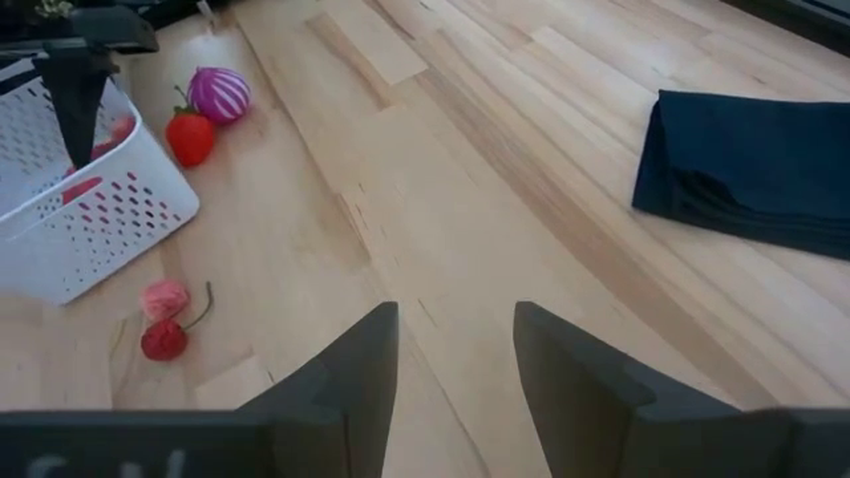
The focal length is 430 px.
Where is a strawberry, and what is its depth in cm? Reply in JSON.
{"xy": [190, 130], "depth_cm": 36.7}
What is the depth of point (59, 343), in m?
0.300
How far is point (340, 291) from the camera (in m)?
0.285
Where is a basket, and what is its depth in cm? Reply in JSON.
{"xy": [84, 219], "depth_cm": 27.5}
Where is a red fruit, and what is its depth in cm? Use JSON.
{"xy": [164, 339], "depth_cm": 27.2}
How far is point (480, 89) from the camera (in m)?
0.374
